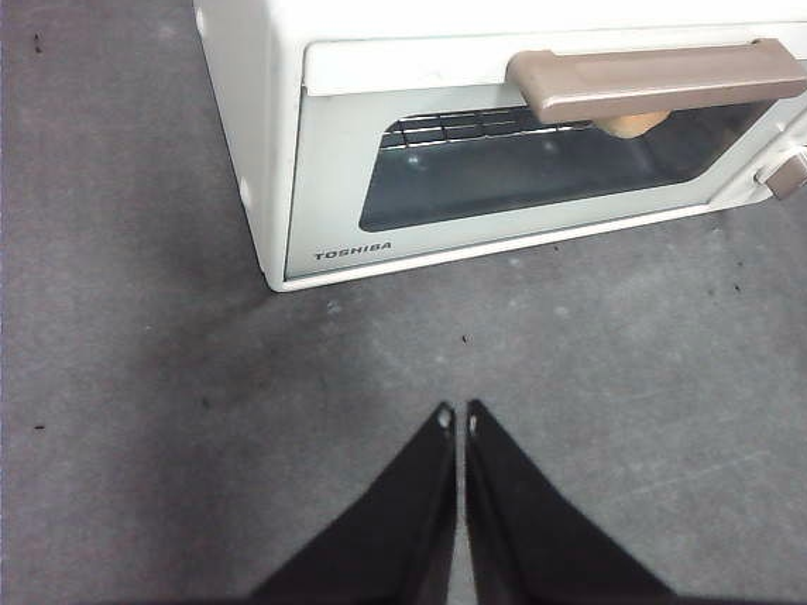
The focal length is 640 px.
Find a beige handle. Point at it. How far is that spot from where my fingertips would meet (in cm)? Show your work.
Where the fingertips would meet: pixel (461, 396), depth ≈ 13.3 cm
Beige handle: pixel (566, 89), depth ≈ 22.3 cm
Ahead = object depth − fingertip depth = 22.3 − 13.3 = 9.0 cm
Right of the fingertips ≈ 3.6 cm
Down from the fingertips ≈ -8.9 cm
Total distance = √(ahead² + right² + down²) = √(9.0² + 3.6² + (-8.9)²) = 13.2 cm
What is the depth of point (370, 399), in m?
0.351
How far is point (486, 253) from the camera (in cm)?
39.7
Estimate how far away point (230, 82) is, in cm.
30.9
